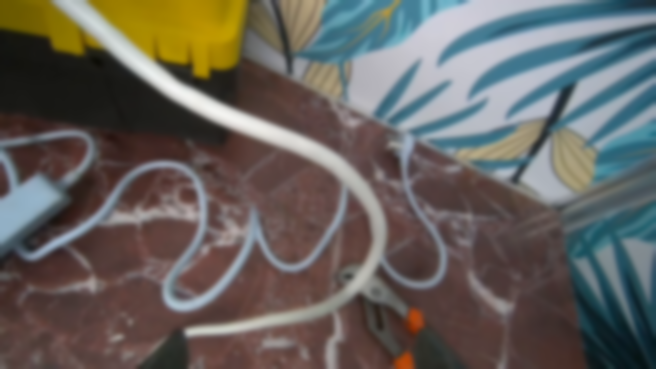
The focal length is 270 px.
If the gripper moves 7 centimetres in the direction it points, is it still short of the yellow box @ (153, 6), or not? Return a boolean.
True

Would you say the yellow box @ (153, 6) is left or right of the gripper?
My answer: left.

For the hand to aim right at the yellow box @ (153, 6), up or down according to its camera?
The gripper should go up.

